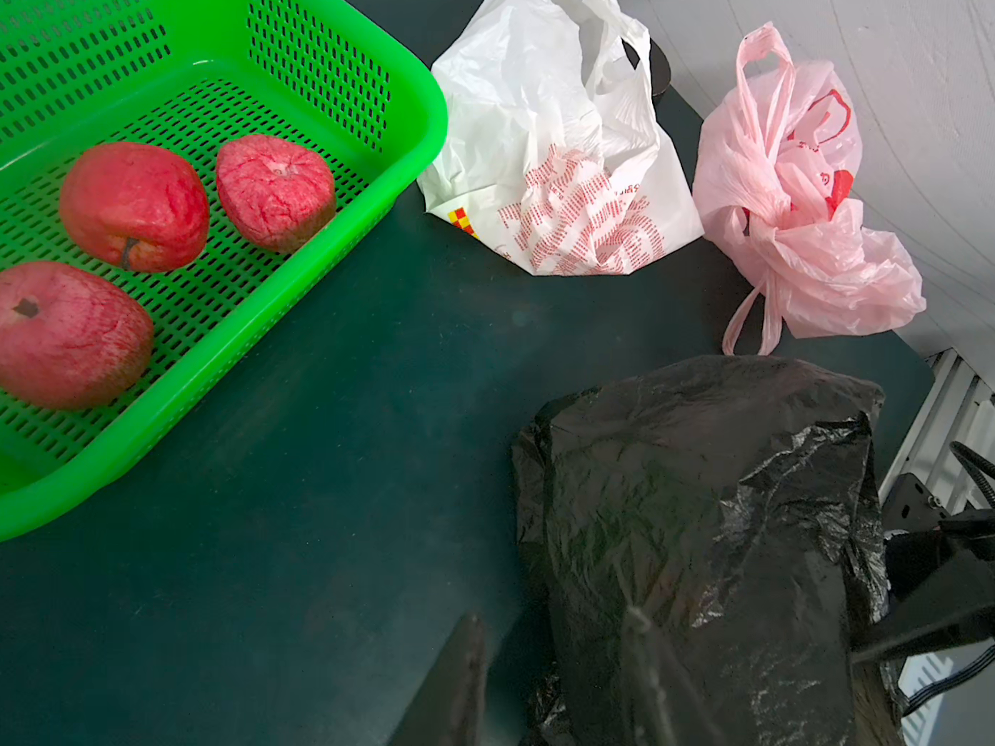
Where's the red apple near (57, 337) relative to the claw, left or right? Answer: left
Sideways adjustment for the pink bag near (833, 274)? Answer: right 8 inches
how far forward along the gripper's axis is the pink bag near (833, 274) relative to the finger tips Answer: roughly 12 inches
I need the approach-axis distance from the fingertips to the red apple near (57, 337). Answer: roughly 6 inches
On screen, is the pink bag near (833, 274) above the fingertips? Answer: yes
